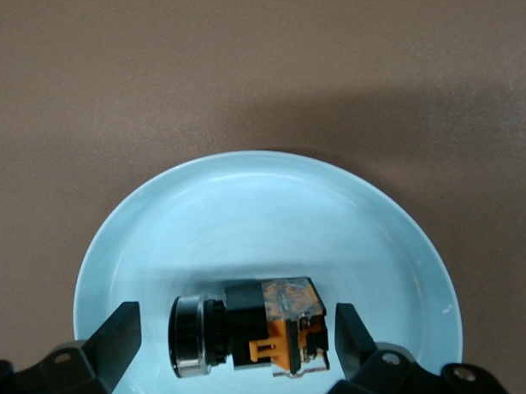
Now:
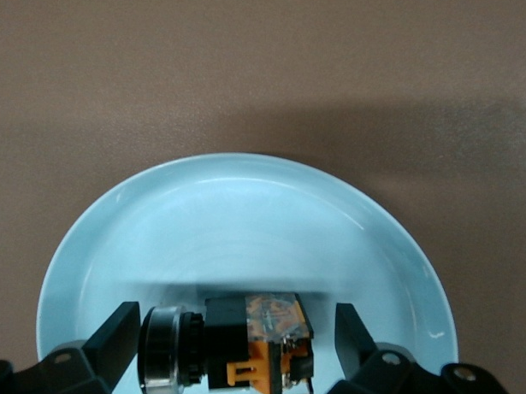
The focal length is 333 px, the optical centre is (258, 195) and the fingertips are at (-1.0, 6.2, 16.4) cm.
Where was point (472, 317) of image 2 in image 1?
[475, 291]
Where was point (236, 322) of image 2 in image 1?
[255, 305]
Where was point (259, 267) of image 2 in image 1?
[273, 255]
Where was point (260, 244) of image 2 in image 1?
[273, 234]
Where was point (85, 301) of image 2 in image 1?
[114, 295]
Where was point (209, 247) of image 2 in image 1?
[226, 239]
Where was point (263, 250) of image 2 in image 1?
[276, 239]
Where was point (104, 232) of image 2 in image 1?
[128, 231]
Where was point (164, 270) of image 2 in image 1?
[186, 263]
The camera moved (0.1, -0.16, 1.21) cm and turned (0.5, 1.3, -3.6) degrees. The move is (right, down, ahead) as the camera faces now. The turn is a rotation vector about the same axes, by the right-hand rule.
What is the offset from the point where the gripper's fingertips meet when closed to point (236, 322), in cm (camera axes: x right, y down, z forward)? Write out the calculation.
Same point in image 1: (255, 305)
Lens distortion: small
Without the rotation = (255, 305) rotated by (-0.5, -1.3, 3.6) degrees = (240, 308)
Parallax in y = 308 - 322 = -14 px
Pixels from centre = 308 - 195 = 113 px
Depth = (focal length × move down - pixels from centre × move ahead) / parallax = (333 × (-0.16) - 113 × 1.21) / (-14) = (-53.28 - 136.73) / (-14) = -190.01 / (-14) = 13.6 cm
Right of the camera = (x - centre x) × depth / focal length = (236 - 258) × 13.6 / 333 = -0.9 cm
Down from the camera = (y - centre y) × depth / focal length = (322 - 195) × 13.6 / 333 = 5.2 cm
From the fingertips = (right, down, depth) - fingertips = (-0.9, 5.2, 13.6) - (-1.0, 6.2, 16.4) = (0.1, -1.0, -2.8) cm
Between the fingers? maybe
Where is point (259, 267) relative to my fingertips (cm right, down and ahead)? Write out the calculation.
Same point in image 1: (273, 255)
Lens distortion: small
Without the rotation = (273, 255) rotated by (-0.5, -1.3, 3.6) degrees = (262, 259)
Parallax in y = 259 - 267 = -8 px, too small to triangulate
Depth by eye ≈ 14.9 cm
Right of the camera = (x - centre x) × depth / focal length = (259 - 258) × 14.9 / 333 = 0.0 cm
Down from the camera = (y - centre y) × depth / focal length = (267 - 195) × 14.9 / 333 = 3.2 cm
From the fingertips = (right, down, depth) - fingertips = (0.0, 3.2, 14.9) - (-1.0, 6.2, 16.4) = (1.0, -3.0, -1.5) cm
Between the fingers? no
